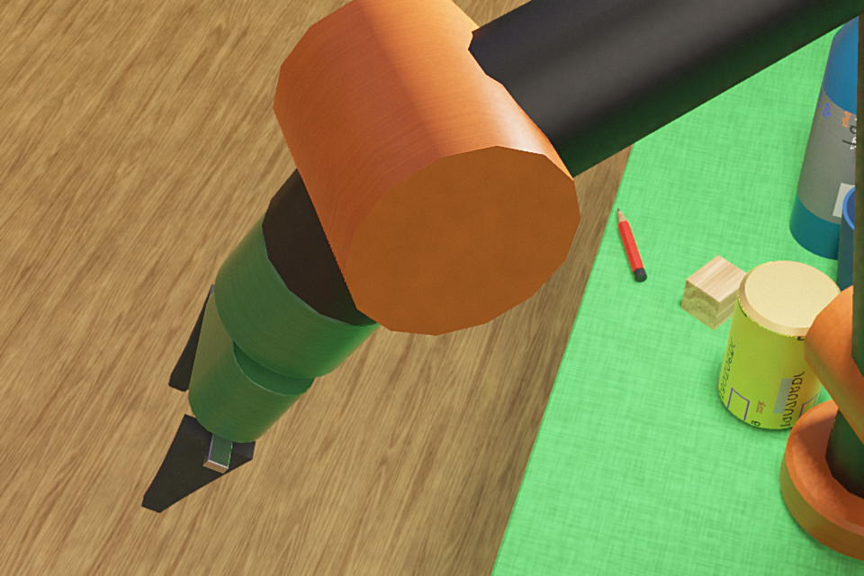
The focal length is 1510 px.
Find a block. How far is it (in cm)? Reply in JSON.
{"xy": [713, 292], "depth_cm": 117.9}
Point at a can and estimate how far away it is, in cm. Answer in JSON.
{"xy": [773, 344], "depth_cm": 105.9}
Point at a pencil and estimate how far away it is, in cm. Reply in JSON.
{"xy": [631, 248], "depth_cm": 124.6}
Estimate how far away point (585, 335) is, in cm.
119.2
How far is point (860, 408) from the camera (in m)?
0.97
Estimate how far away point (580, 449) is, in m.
1.11
